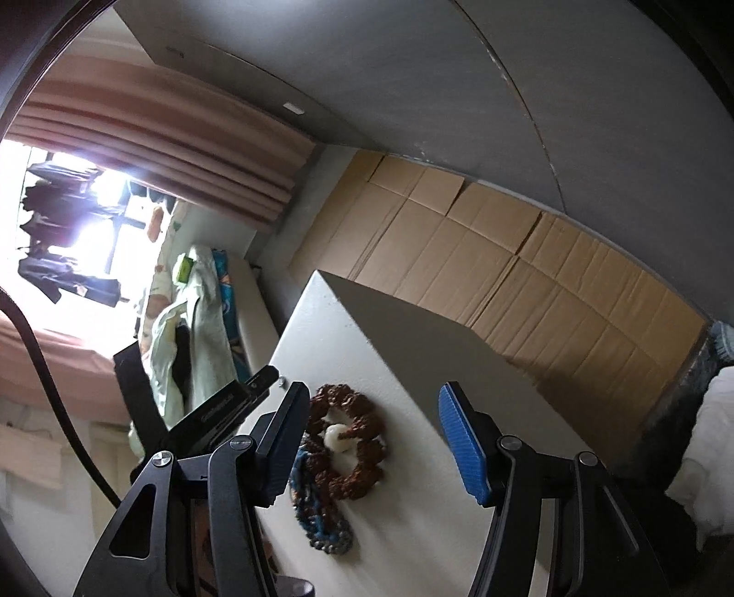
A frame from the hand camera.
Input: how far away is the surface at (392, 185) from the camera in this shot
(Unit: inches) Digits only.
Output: 35.8
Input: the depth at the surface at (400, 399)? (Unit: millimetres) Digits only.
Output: 172
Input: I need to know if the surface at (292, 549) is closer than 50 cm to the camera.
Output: Yes.
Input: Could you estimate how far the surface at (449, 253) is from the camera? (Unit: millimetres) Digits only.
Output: 691
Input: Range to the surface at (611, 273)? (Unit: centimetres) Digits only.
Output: 39.5
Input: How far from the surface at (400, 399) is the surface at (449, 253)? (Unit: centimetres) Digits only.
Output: 58.9
